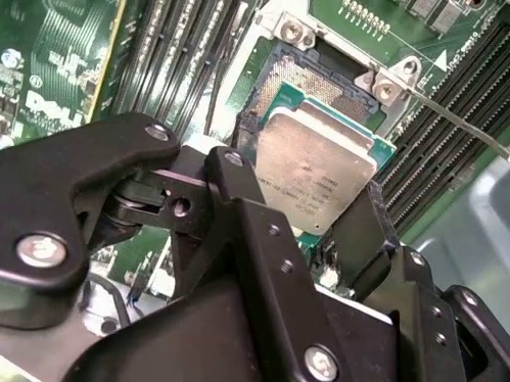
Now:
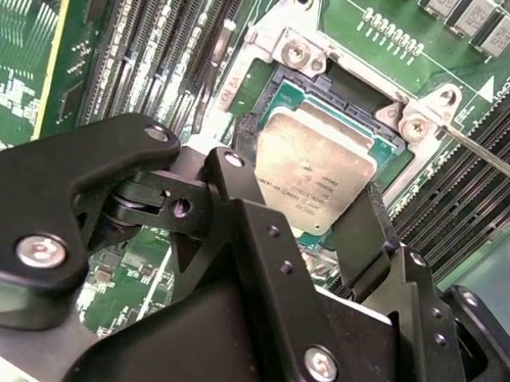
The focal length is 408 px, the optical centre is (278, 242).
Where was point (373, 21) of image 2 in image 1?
[350, 7]
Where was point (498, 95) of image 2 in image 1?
[450, 65]
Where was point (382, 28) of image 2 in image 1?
[358, 11]
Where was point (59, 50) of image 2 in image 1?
[119, 25]
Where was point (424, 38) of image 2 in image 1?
[390, 19]
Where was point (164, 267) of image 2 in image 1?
hidden
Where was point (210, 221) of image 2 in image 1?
on the gripper
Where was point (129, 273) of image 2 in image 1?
hidden
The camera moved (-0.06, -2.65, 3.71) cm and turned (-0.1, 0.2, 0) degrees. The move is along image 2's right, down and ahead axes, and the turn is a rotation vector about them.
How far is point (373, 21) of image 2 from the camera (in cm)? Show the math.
In image 1: (350, 7)
Lens distortion: small
Without the rotation = (350, 7) rotated by (0.1, -0.2, 0) degrees = (349, 6)
Parallax in x = 349 - 373 = -24 px
Pixels from centre = 349 - 278 = 71 px
Depth = (focal length * move right - pixels from centre * move ahead) / parallax = (408 * (-0.06) - 71 * 3.71) / (-24) = (-24.48 - 263.41) / (-24) = -287.89 / (-24) = 12.0 cm
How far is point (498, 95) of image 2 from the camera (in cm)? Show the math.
In image 1: (450, 65)
Lens distortion: small
Without the rotation = (450, 65) rotated by (0.1, -0.2, 0) degrees = (448, 64)
Parallax in x = 448 - 498 = -50 px
Pixels from centre = 448 - 278 = 170 px
Depth = (focal length * move right - pixels from centre * move ahead) / parallax = (408 * (-0.06) - 170 * 3.71) / (-50) = (-24.48 - 630.7) / (-50) = -655.18 / (-50) = 13.1 cm
